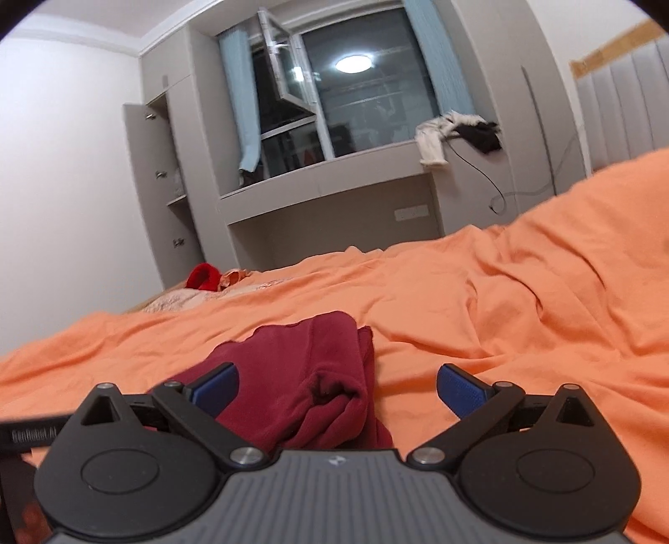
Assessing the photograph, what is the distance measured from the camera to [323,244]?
2487 mm

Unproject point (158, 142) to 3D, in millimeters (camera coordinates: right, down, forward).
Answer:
(-1481, -1230, 2001)

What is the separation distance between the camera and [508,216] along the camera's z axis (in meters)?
1.577

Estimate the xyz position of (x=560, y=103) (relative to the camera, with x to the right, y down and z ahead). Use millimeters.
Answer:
(1325, -1144, 1259)

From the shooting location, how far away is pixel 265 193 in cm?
189.7

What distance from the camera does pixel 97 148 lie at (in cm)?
146.2

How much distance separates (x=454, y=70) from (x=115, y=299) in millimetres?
2806

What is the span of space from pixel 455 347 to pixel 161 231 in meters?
2.359

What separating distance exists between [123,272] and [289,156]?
164.1 cm

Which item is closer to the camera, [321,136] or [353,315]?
[353,315]

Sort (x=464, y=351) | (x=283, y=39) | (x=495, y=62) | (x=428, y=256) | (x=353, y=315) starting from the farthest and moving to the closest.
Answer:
(x=283, y=39) > (x=495, y=62) > (x=428, y=256) > (x=353, y=315) > (x=464, y=351)

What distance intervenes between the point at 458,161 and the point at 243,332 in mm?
1560

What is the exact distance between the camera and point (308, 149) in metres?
2.427

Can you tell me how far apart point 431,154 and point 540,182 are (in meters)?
0.688

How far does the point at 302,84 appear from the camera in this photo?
2127mm

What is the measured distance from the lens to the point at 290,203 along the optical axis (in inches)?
74.15

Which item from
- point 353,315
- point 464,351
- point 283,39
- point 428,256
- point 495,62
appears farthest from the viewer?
point 283,39

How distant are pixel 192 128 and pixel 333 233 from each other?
137.9cm

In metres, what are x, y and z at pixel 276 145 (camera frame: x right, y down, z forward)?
(-0.560, -1.285, 2.456)

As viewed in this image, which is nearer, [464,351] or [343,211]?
[464,351]

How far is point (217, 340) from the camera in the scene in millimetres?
510

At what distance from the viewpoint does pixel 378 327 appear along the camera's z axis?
1.285 ft

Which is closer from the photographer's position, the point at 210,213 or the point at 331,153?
the point at 210,213
